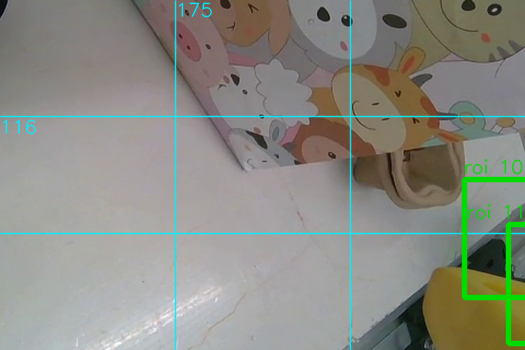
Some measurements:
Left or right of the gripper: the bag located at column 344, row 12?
Right.
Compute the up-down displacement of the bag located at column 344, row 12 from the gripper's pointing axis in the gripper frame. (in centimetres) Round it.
Up by 4 centimeters.
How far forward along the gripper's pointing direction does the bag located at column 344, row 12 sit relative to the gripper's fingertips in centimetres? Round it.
~13 centimeters.
